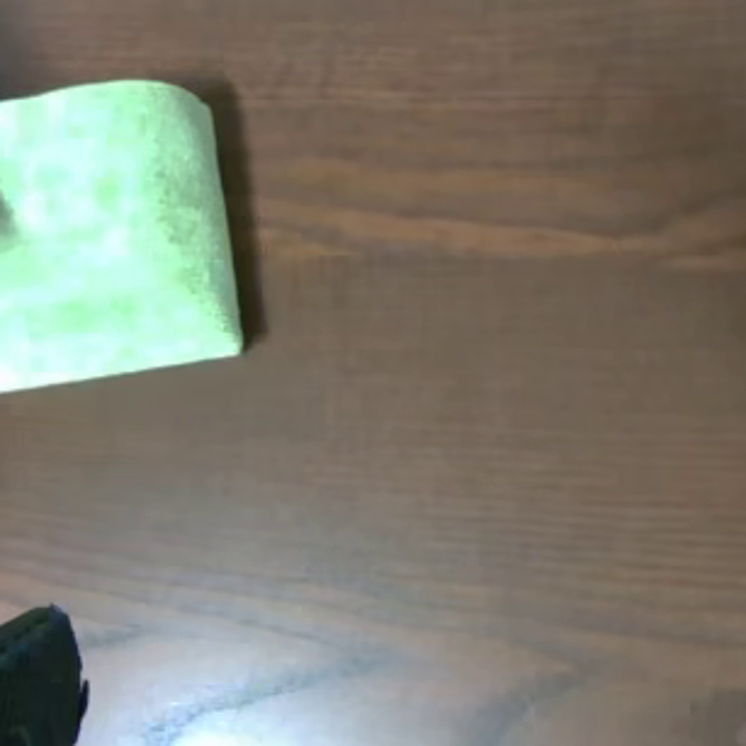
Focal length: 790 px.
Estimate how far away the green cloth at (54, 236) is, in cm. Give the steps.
Physical size ≈ 12.7 cm
Endpoints: (33, 98), (77, 379)
Size in pixels = √((77 - 33)² + (379 - 98)²) = 284 px
Distance from the camera = focal length × physical size / size in pixels = 790 × 12.7 / 284 = 35.3 cm
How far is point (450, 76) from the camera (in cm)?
38.7
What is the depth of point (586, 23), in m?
0.385
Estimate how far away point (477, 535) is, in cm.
34.4
